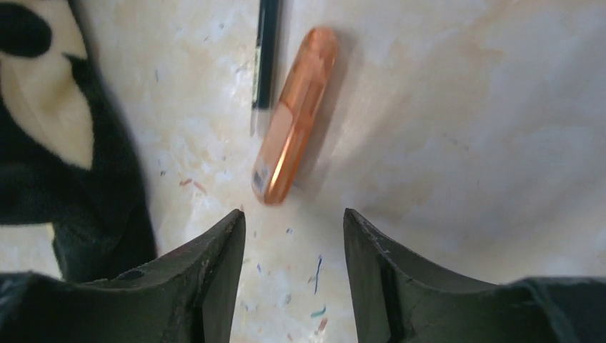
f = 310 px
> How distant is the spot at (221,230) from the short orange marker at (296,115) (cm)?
6.2 cm
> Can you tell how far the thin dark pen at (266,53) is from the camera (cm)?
15.1 cm
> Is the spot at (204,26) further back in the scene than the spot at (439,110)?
yes
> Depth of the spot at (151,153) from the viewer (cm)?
20.5 cm
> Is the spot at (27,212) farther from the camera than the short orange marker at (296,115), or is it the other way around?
the spot at (27,212)
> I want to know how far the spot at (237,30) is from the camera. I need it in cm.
15.8 cm
